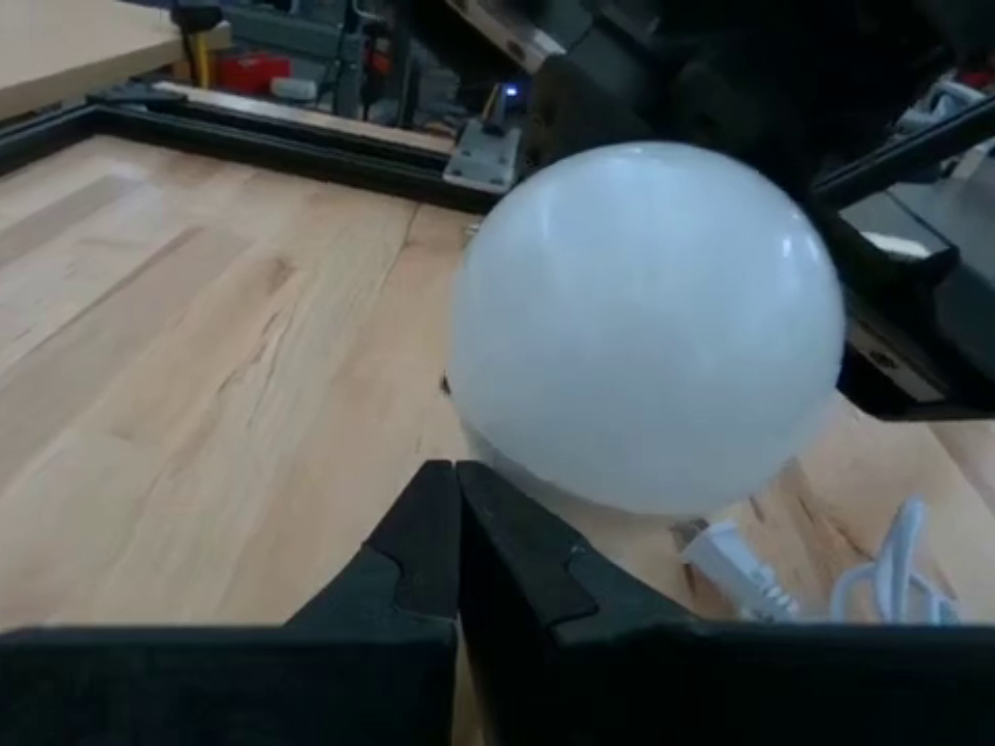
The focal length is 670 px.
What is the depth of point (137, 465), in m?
0.249
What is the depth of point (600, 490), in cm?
9.6
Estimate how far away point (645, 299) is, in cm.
8.8
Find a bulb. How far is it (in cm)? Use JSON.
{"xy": [649, 318], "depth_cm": 8.7}
